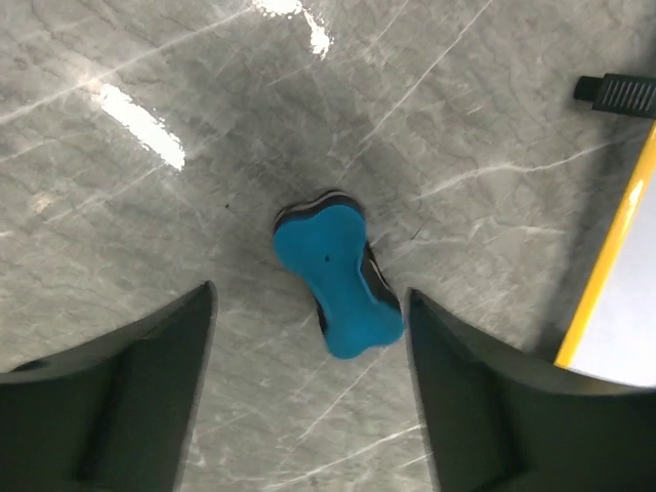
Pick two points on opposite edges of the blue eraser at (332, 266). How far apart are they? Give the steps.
Real size ≈ 7.1 cm
Opposite edges: (308, 202), (365, 350)
Apparent size = √((365 − 308)² + (350 − 202)²) = 159 px
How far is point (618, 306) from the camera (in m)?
0.172
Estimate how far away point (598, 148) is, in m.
0.175
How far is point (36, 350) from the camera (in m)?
0.183
